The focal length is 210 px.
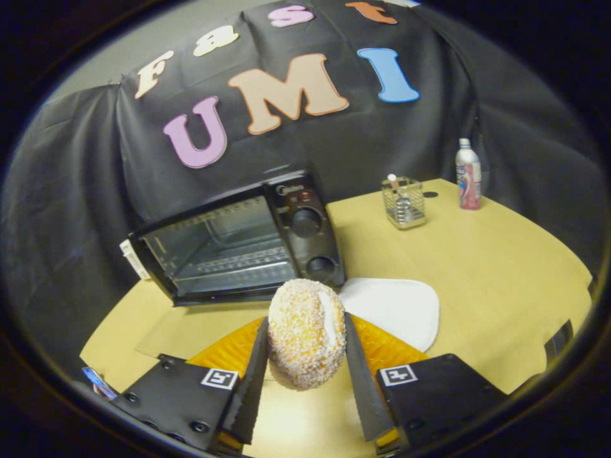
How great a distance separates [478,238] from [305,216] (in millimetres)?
336

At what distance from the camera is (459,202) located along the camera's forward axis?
16.54 inches

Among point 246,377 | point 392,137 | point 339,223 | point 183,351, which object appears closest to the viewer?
point 246,377

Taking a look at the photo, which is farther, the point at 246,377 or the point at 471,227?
the point at 471,227

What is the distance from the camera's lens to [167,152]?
2.248 ft

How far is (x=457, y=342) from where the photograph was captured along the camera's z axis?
149 mm

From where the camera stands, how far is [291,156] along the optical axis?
66.5 cm

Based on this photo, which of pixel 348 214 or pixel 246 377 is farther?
pixel 348 214

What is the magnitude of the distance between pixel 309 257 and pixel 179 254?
0.282 m

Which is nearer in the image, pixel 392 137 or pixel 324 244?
pixel 324 244

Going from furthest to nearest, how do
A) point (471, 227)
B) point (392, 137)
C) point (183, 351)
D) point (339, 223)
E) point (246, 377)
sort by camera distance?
point (392, 137), point (339, 223), point (471, 227), point (183, 351), point (246, 377)

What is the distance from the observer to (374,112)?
0.559 meters

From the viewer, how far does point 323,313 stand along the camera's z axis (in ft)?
0.394

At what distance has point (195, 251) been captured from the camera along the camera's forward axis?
0.421 m

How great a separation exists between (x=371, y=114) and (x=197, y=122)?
0.629m

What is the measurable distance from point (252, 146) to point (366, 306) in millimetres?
660

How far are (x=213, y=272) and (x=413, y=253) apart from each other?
37.4cm

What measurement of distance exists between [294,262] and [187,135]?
755mm

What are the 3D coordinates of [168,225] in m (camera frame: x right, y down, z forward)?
(-0.205, -0.008, 0.265)

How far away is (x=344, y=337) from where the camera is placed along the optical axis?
0.107 m

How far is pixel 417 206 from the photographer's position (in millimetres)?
400

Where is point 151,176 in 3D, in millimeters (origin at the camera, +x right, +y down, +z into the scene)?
(-694, -280, 728)

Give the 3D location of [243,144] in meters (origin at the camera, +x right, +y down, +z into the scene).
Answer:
(-0.217, -0.340, 0.657)
